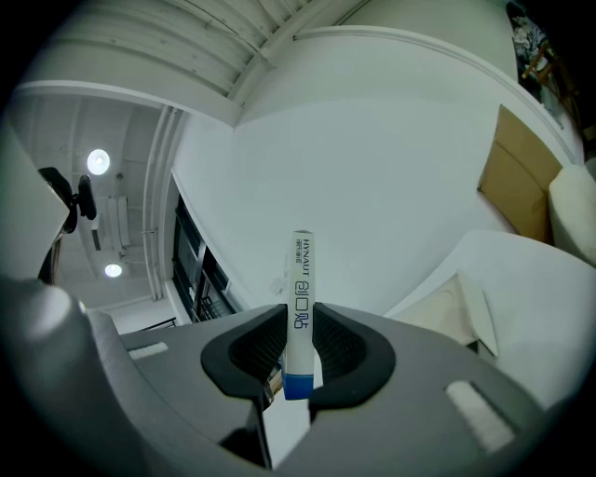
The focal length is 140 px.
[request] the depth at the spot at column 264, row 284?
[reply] That's 94.8 centimetres.
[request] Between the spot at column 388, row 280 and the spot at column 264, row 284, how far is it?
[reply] About 77.1 centimetres, straight-line.
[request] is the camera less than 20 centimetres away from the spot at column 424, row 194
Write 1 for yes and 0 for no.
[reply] 0
